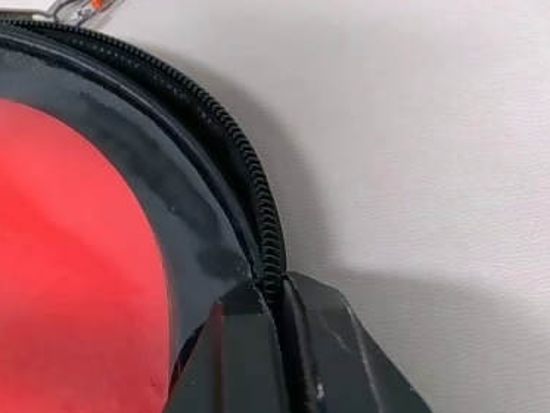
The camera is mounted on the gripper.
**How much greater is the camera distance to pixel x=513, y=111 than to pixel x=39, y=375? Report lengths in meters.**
0.021 m

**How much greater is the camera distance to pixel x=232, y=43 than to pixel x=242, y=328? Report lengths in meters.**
0.068 m

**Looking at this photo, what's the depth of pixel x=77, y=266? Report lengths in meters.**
0.110 m

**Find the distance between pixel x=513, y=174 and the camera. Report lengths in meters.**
0.116 m

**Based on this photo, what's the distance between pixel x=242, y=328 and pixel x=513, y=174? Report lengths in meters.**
0.068 m

